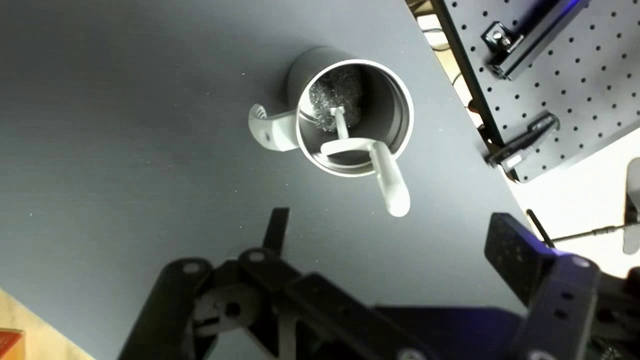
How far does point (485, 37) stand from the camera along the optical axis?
0.468 meters

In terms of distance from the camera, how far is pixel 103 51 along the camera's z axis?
438mm

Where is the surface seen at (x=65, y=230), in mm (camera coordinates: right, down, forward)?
(-359, 68, 514)

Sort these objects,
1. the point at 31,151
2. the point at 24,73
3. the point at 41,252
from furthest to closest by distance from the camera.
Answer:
the point at 41,252 → the point at 31,151 → the point at 24,73

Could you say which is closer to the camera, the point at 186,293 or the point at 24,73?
the point at 186,293

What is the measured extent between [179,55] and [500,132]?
0.441 meters

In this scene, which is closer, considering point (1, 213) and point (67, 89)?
point (67, 89)

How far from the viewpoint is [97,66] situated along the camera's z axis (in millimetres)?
443

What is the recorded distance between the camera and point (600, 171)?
4.874 ft

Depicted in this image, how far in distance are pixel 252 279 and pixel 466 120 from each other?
479mm

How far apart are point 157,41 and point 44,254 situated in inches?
13.68

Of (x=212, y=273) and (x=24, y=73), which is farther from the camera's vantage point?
(x=24, y=73)

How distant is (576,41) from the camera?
488 mm

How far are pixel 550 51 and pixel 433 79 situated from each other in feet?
0.523

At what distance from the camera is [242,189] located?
0.517 m

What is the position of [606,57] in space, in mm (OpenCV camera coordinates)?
(387, -170, 500)

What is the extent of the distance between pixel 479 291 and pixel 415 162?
266mm

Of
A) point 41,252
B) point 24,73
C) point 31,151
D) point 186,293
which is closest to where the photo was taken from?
point 186,293

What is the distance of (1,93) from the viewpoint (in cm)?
44.4

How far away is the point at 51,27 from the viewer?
0.424 m

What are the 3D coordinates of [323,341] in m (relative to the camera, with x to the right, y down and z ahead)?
(0.000, 0.036, 0.082)

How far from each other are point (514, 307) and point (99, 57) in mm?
731

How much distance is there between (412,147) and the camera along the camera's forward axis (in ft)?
1.701
